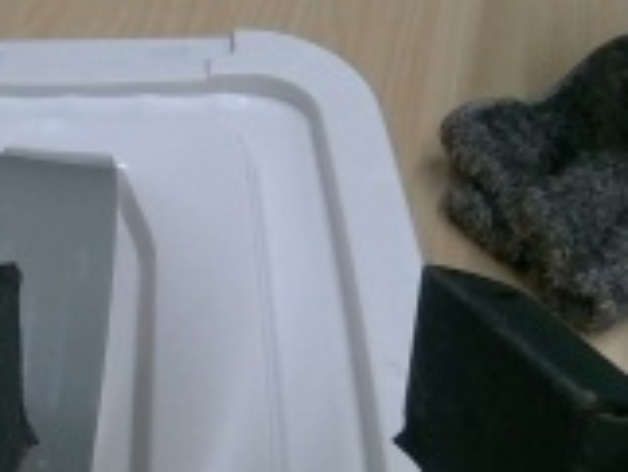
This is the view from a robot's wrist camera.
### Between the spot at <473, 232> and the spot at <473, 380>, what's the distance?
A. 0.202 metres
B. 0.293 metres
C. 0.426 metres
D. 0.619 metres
B

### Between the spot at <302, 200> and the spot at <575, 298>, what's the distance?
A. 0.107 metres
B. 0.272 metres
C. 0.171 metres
C

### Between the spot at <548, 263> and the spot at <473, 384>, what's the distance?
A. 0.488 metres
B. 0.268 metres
B

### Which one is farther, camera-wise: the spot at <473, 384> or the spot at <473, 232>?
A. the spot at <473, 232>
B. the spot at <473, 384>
A

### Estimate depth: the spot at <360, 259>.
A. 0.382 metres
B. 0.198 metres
B

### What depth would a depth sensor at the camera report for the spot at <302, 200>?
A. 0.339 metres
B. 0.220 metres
B

